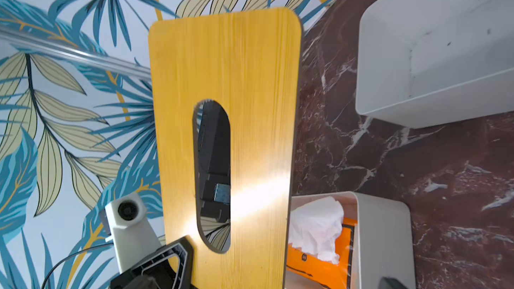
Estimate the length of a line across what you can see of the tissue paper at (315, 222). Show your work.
True size ≈ 7.8 cm
Endpoints: (312, 256), (318, 199)
Size in pixels = √((318 − 312)² + (256 − 199)²) = 57 px
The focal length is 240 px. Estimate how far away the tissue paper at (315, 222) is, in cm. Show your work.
Depth = focal length × true size ÷ size in pixels = 240 × 7.8 ÷ 57 = 32.8 cm
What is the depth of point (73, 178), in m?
0.704
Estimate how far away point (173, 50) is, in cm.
16.8
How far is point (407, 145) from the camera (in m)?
0.322
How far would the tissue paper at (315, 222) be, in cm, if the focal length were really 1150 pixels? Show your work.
Depth = focal length × true size ÷ size in pixels = 1150 × 7.8 ÷ 57 = 157.4 cm
